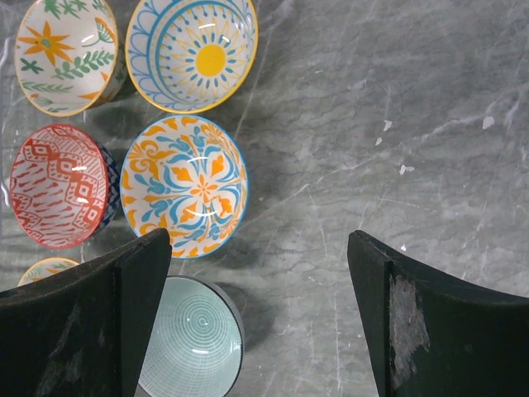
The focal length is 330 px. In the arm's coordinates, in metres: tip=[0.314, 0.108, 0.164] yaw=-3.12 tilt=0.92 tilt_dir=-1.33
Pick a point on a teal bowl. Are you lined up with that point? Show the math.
Teal bowl: pixel (194, 339)
Going straight down, the gripper lands at: (314, 216)
Gap right in the image ≈ -0.114 m
Gap up in the image ≈ -0.121 m
Image right, in the arm's axes = (cos(yaw), sin(yaw)) = (cos(-3.12), sin(-3.12)) = (-1.000, -0.022)
Image up, in the arm's axes = (-sin(yaw), cos(yaw)) = (0.022, -1.000)
Move = gap right × image right + gap up × image up = -0.114 × (-1.000, -0.022) + (-0.121) × (0.022, -1.000) = (0.111, 0.124) m
Target = tip + move = (0.314, 0.108) + (0.111, 0.124) = (0.425, 0.232) m
Distance to move = √(0.111² + 0.124²) = 0.166 m
Lined up (within 0.02 m)? 0.166 ≥ 0.02, so no
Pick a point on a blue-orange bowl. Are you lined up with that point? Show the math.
Blue-orange bowl: pixel (183, 184)
Going straight down, the gripper lands at: (314, 216)
Gap right in the image ≈ -0.126 m
Gap up in the image ≈ 0.030 m
Image right, in the arm's axes = (cos(yaw), sin(yaw)) = (cos(-3.12), sin(-3.12)) = (-1.000, -0.022)
Image up, in the arm's axes = (-sin(yaw), cos(yaw)) = (0.022, -1.000)
Move = gap right × image right + gap up × image up = -0.126 × (-1.000, -0.022) + 0.030 × (0.022, -1.000) = (0.127, -0.027) m
Target = tip + move = (0.314, 0.108) + (0.127, -0.027) = (0.441, 0.081) m
Distance to move = √(0.127² + (-0.027)²) = 0.130 m
Lined up (within 0.02 m)? 0.130 ≥ 0.02, so no
